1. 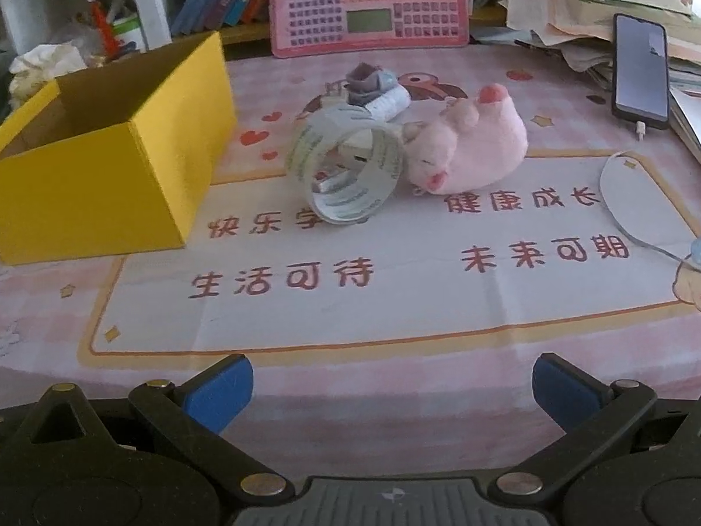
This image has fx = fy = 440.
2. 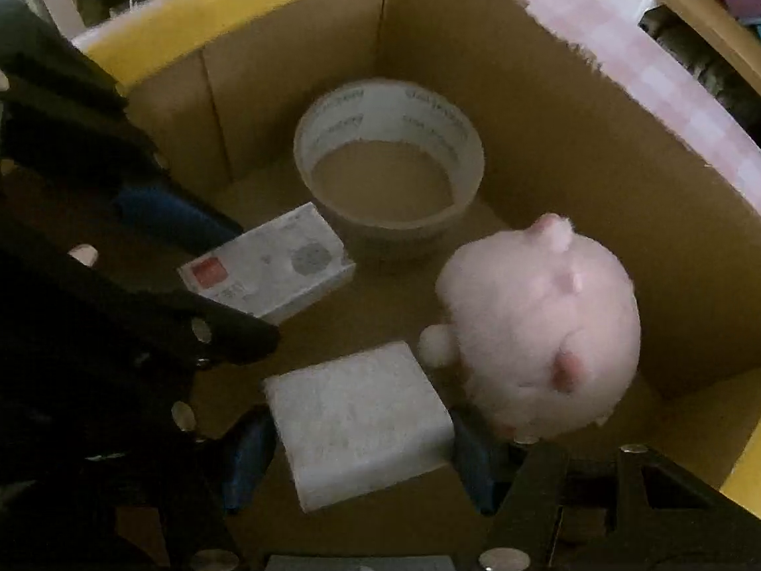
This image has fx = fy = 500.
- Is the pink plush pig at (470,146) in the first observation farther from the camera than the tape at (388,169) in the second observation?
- Yes.
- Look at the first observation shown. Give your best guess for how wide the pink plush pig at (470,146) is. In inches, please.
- Around 2.8 inches.
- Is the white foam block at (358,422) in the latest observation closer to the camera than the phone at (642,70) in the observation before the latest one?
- Yes.
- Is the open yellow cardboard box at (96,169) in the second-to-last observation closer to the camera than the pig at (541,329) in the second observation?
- No.
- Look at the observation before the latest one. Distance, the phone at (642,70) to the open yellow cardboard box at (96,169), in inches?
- Around 22.4 inches.
